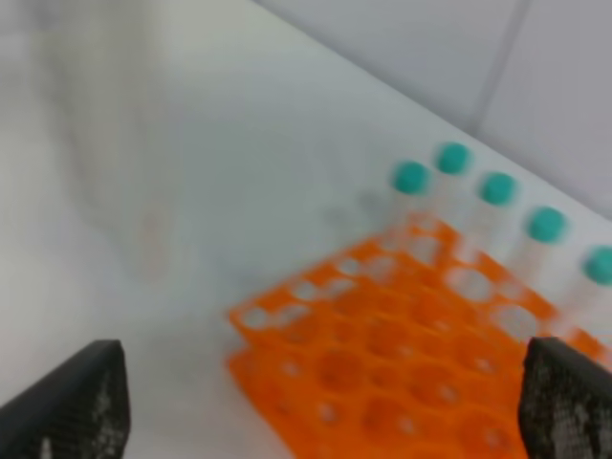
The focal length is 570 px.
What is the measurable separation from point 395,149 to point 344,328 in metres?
0.254

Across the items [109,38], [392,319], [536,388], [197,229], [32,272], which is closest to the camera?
[536,388]

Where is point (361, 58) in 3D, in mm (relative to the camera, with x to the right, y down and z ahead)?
(66, -199, 662)

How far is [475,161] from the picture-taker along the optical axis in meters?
0.543

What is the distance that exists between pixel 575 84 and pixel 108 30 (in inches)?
19.07

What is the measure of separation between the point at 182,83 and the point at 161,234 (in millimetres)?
218

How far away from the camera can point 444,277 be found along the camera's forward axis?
1.227 feet

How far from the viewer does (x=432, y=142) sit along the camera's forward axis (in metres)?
0.558

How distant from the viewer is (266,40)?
0.678 metres

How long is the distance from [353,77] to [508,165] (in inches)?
7.72

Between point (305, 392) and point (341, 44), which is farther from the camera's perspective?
point (341, 44)

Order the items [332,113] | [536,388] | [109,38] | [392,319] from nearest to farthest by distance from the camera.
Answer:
1. [536,388]
2. [392,319]
3. [332,113]
4. [109,38]

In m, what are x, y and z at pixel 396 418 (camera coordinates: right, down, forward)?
(0.048, 0.097, 0.305)

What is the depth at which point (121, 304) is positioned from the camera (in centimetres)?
38.4

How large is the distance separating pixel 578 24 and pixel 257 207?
29.5 cm

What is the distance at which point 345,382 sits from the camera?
31.3 centimetres

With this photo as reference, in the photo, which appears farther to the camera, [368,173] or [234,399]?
[368,173]

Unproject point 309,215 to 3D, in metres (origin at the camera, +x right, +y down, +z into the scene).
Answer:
(0.004, -0.014, 0.467)

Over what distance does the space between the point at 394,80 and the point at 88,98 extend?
318mm

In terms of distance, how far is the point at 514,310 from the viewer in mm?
375

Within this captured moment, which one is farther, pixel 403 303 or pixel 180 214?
pixel 180 214

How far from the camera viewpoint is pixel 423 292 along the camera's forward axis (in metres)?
0.362

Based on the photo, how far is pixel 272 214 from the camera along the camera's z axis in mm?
463
